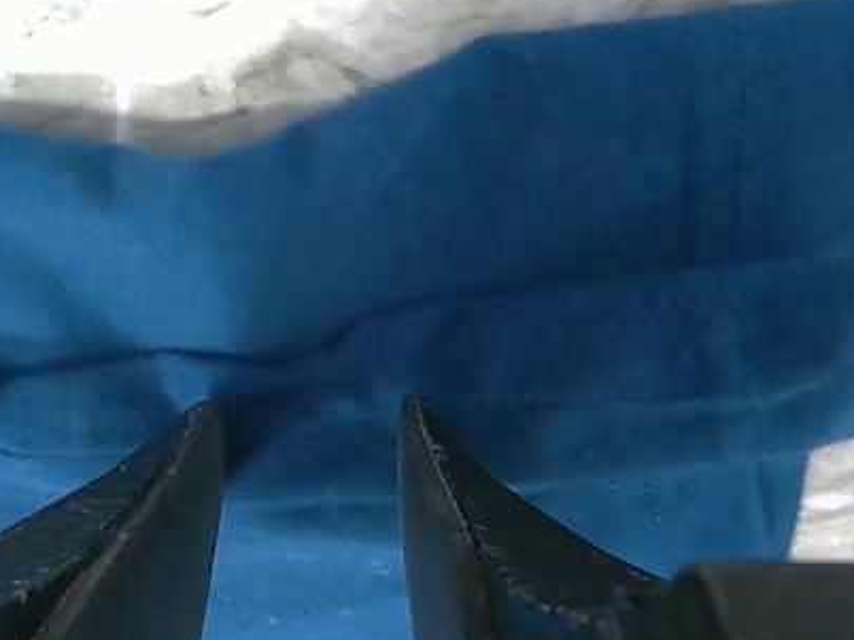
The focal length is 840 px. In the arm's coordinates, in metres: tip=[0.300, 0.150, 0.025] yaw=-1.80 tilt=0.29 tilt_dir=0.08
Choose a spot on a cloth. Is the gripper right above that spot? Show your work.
Cloth: at (534, 177)
Where the gripper would land: (311, 409)
Error right in the image ≈ 0.035 m
Error up in the image ≈ 0.044 m
Image right, in the arm's axes = (cos(yaw), sin(yaw)) = (cos(-1.80), sin(-1.80)) = (-0.227, -0.974)
Image up, in the arm's axes = (-sin(yaw), cos(yaw)) = (0.974, -0.227)
Move = error right × image right + error up × image up = 0.035 × (-0.227, -0.974) + 0.044 × (0.974, -0.227) = (0.035, -0.044) m
Target = tip + move = (0.300, 0.150) + (0.035, -0.044) = (0.335, 0.106) m
Length of the move = √(0.035² + (-0.044)²) = 0.056 m
Lined up (within 0.02 m)? 0.056 ≥ 0.02, so no
